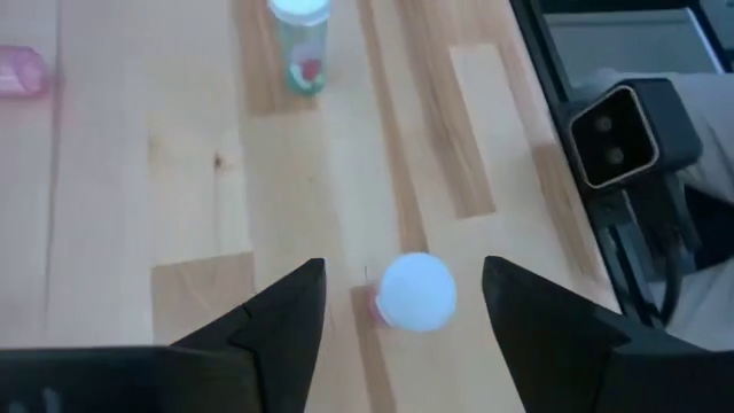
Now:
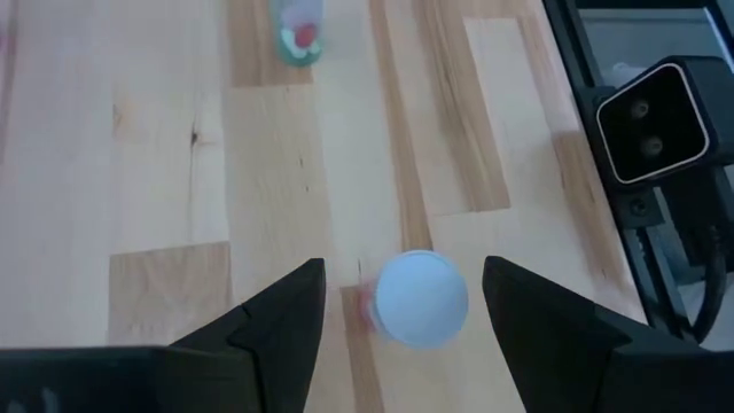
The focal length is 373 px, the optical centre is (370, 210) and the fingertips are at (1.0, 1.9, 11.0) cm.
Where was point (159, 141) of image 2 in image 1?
[188, 167]
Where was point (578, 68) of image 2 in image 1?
[553, 86]
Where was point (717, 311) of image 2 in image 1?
[678, 295]
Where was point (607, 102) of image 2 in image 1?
[577, 117]
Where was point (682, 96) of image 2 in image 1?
[635, 114]
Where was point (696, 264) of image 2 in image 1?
[657, 256]
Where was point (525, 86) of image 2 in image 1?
[506, 105]
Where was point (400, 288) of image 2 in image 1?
[401, 286]
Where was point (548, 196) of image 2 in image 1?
[530, 202]
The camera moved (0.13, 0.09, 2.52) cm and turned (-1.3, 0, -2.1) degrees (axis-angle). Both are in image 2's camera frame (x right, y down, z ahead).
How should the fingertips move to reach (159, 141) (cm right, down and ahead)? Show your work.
In image 1: (188, 167)
Lens distortion: small
With the camera's turn undone = (188, 167) rotated by (1.3, 0, 2.1) degrees = (189, 152)
Shift in x = 189 - 159 = 30 px
Pixels from centre = 189 - 370 = -181 px
Depth = (focal length * move right - pixels from centre * move ahead) / shift = (373 * 0.13 - (-181) * 2.52) / 30 = (48.49 - (-456.12)) / 30 = 504.61 / 30 = 16.8 cm
Right of the camera = (x - centre x) * depth / focal length = (159 - 370) * 16.8 / 373 = -9.5 cm
Down from the camera = (y - centre y) * depth / focal length = (141 - 210) * 16.8 / 373 = -3.1 cm
From the fingertips = (right, down, depth) - fingertips = (-9.5, -3.1, 16.8) - (1.0, 1.9, 11.0) = (-10.5, -5.0, 5.8) cm
Between the fingers? no
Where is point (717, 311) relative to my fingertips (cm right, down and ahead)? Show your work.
In image 1: (678, 295)
Lens distortion: small
With the camera's turn undone = (678, 295) rotated by (1.3, 0, 2.1) degrees = (673, 297)
Shift in x = 673 - 717 = -44 px
Pixels from centre = 673 - 370 = 303 px
Depth = (focal length * move right - pixels from centre * move ahead) / shift = (373 * 0.13 - 303 * 2.52) / (-44) = (48.49 - 763.56) / (-44) = -715.07 / (-44) = 16.3 cm
Right of the camera ~ 15.4 cm
Down from the camera ~ 4.5 cm
From the fingertips = (right, down, depth) - fingertips = (15.4, 4.5, 16.3) - (1.0, 1.9, 11.0) = (14.4, 2.6, 5.3) cm
Between the fingers? no
